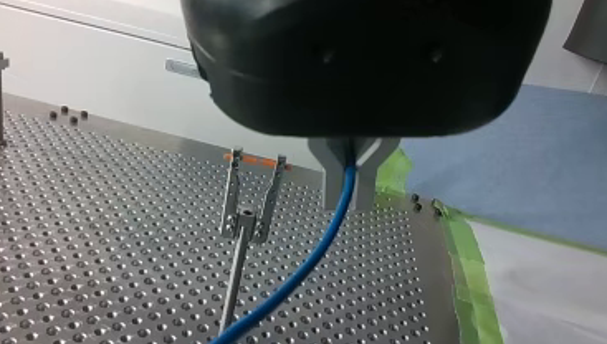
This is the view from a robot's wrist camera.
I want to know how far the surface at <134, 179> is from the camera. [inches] 23.7 inches
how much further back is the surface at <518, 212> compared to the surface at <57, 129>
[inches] 5.7 inches
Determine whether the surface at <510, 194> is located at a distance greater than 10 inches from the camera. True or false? True
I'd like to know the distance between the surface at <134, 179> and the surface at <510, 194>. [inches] 24.1 inches
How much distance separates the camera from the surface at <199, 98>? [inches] 47.4 inches
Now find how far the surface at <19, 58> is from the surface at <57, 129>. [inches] 26.9 inches
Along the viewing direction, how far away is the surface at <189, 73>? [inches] 46.6 inches
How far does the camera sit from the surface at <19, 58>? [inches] 48.2 inches
